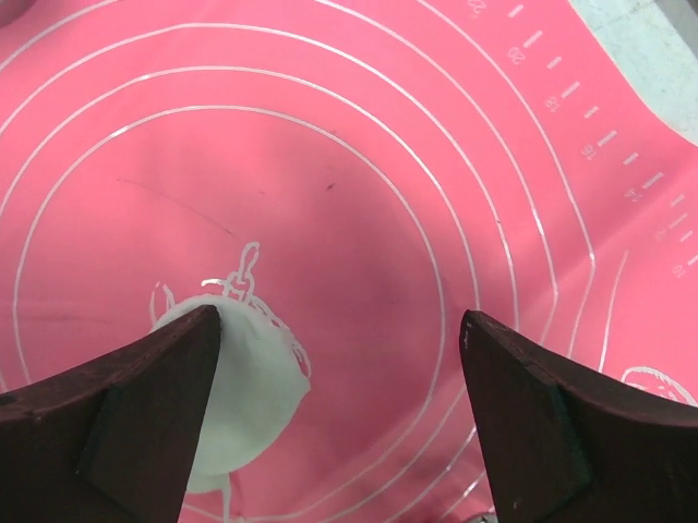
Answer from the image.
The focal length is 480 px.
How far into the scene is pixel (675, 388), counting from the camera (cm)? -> Estimated at 16.4 cm.
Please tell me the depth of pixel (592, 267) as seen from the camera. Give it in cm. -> Roughly 15.4 cm.
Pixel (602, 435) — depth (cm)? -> The depth is 6.8 cm.
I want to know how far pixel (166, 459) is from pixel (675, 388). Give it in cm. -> approx 16.6 cm
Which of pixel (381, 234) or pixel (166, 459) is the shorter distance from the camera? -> That's pixel (166, 459).
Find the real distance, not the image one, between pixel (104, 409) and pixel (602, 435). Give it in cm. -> Straight line: 7.8 cm.
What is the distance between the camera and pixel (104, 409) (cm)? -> The depth is 7.8 cm.
